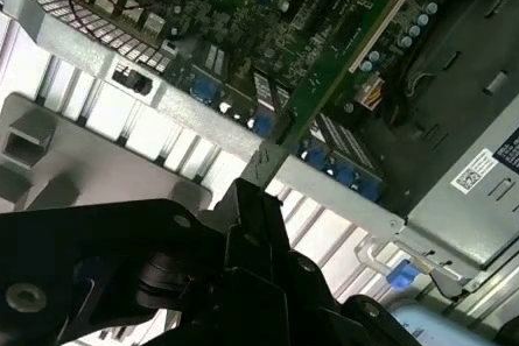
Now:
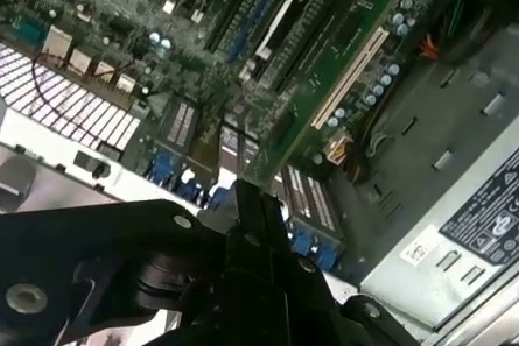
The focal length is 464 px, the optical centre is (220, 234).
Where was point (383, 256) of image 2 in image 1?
[431, 186]
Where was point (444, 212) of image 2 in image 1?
[499, 135]
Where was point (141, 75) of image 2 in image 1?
[170, 15]
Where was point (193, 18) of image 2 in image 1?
out of view
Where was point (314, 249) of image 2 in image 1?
[355, 186]
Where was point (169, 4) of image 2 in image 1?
out of view
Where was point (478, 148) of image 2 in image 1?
out of view
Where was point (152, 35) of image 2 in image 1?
out of view
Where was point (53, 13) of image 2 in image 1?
out of view
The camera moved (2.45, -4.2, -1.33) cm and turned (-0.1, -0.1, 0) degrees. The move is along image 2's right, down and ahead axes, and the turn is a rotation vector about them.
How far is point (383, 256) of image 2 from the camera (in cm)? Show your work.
Match in image 1: (431, 186)
Lens distortion: small
With the camera's turn undone = (431, 186) rotated by (0.1, 0.1, 0) degrees = (432, 185)
Shift in y = 185 - 256 = -71 px
Pixels from centre = 185 - 234 = -49 px
Depth = (focal length · move down - pixels from centre · move ahead) / shift = (464 · (-4.2) - (-49) · (-1.33)) / (-71) = (-1948.8 - 65.17) / (-71) = -2013.97 / (-71) = 28.4 cm
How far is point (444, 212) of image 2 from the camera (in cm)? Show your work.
Match in image 1: (499, 135)
Lens distortion: small
With the camera's turn undone = (499, 135) rotated by (0.1, 0.1, 0) degrees = (500, 134)
Shift in y = 134 - 212 = -78 px
Pixels from centre = 134 - 234 = -100 px
Depth = (focal length · move down - pixels from centre · move ahead) / shift = (464 · (-4.2) - (-100) · (-1.33)) / (-78) = (-1948.8 - 133) / (-78) = -2081.8 / (-78) = 26.7 cm
